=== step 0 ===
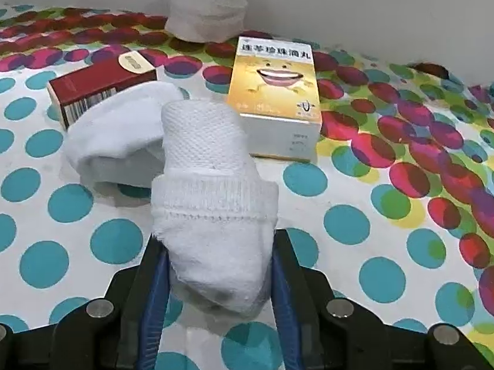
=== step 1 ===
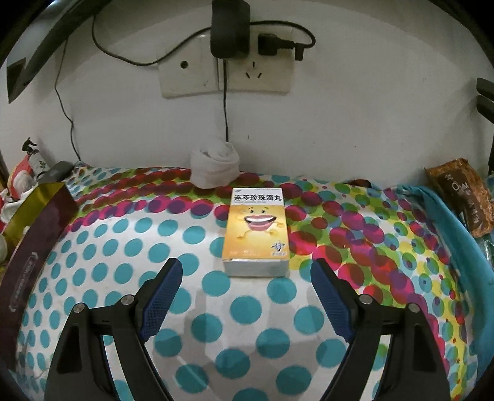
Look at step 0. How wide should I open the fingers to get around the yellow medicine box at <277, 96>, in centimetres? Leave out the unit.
5.0

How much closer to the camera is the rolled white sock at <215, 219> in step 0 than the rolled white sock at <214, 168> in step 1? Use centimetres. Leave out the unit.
11.1

